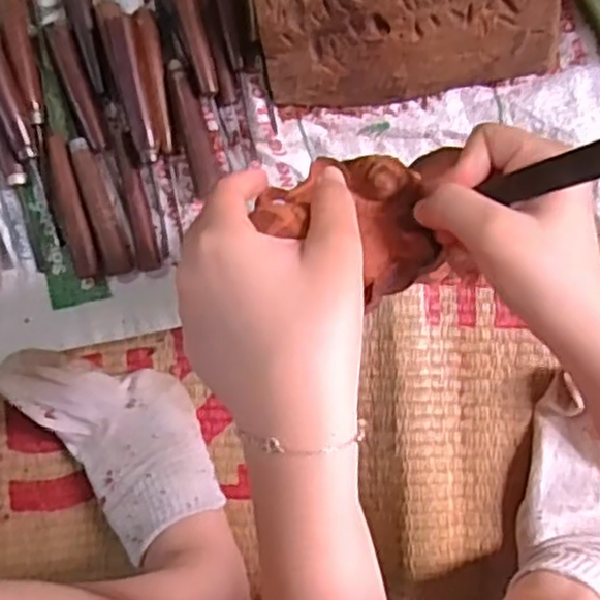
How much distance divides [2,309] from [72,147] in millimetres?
142

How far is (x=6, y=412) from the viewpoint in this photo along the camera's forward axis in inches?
24.04

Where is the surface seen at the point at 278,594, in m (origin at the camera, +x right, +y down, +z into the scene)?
(-0.008, 0.112, 0.291)

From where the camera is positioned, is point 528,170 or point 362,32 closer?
point 528,170

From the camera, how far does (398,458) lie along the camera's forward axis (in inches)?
21.53

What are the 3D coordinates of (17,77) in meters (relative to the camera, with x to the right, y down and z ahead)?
(-0.217, -0.171, 0.575)

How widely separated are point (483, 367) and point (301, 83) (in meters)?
0.25

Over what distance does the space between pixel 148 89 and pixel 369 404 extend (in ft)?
0.94

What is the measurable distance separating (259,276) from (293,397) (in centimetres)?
5.0

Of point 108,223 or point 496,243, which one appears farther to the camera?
point 108,223

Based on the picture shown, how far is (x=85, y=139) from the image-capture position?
58.3cm

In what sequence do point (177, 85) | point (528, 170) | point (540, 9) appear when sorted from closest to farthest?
point (528, 170) < point (540, 9) < point (177, 85)

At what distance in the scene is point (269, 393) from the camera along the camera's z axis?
28.7 centimetres

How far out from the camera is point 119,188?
582 mm

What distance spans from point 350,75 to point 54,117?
0.23 m

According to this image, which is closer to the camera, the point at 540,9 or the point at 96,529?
the point at 540,9

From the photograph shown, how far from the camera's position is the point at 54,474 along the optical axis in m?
0.61

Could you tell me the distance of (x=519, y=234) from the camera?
1.044ft

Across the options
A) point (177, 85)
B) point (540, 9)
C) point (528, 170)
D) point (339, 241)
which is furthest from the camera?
point (177, 85)

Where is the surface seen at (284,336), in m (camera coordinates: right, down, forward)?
(-0.006, 0.014, 0.289)

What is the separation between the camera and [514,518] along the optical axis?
55.5 centimetres

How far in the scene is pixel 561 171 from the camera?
0.33 metres

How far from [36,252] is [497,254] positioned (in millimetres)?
406
